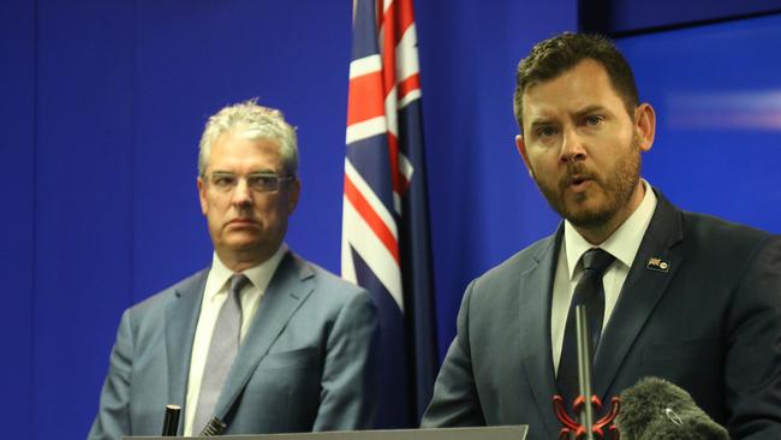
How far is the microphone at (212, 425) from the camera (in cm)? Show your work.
Edges: (199, 435), (226, 425)
Physical span parallel to the image plane: about 5.7 cm
Span in the image = sqrt((226 - 199)^2 + (435 - 425)^2) = 29 px
Focal length: about 1240 px
Depth = focal length * physical span / span in the image = 1240 * 5.7 / 29 = 243.7 cm
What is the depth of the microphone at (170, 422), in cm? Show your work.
Edges: (173, 404), (169, 436)
Physical span parallel to the image plane: about 5.7 cm
Span in the image = sqrt((173 - 169)^2 + (436 - 404)^2) = 32 px
Depth = focal length * physical span / span in the image = 1240 * 5.7 / 32 = 220.9 cm
